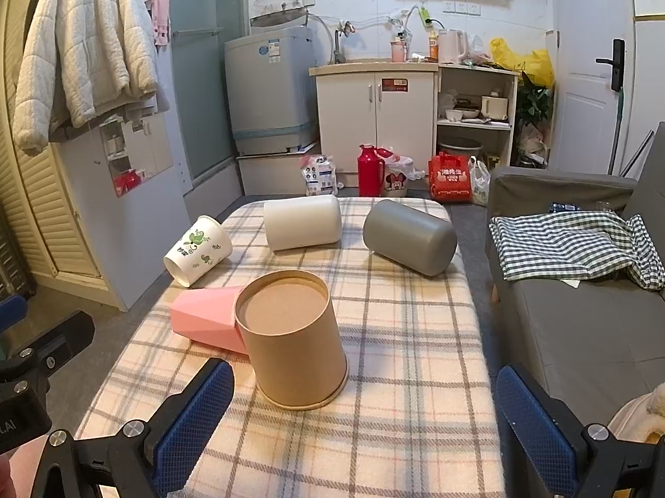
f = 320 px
Prompt: If the grey cup seen at (411, 243) shifted slightly right in the frame, would the horizontal distance between the grey cup seen at (411, 243) and the white printed paper cup seen at (198, 250) shrink?
(A) yes (B) no
Response: B

Prompt: Of the grey cup seen at (411, 243) or the tan paper cup seen at (293, 340), which one would someone be wrong to call the one on the right in this photo?
(A) the tan paper cup (B) the grey cup
Response: A

Prompt: Which would a tape measure from the camera show a smaller reading for, the cream cup seen at (303, 223) or the tan paper cup seen at (293, 340)?
(A) the tan paper cup (B) the cream cup
Response: A

Prompt: Which side should I shove the checked cloth seen at (578, 245) from, right or left, so it slides out of the frame across the closer side edge?
(A) right (B) left
Response: B

